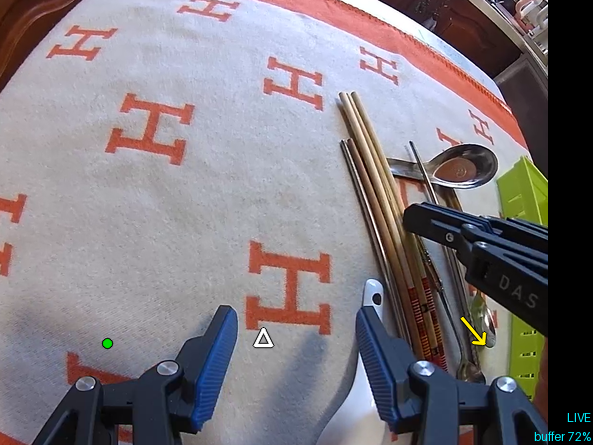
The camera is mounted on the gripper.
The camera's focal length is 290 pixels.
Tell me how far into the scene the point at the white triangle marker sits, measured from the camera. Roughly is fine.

13 centimetres

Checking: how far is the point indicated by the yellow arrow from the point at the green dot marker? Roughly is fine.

25 centimetres

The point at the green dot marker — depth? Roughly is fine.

11 centimetres

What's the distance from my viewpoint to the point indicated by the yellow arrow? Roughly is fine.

17 centimetres

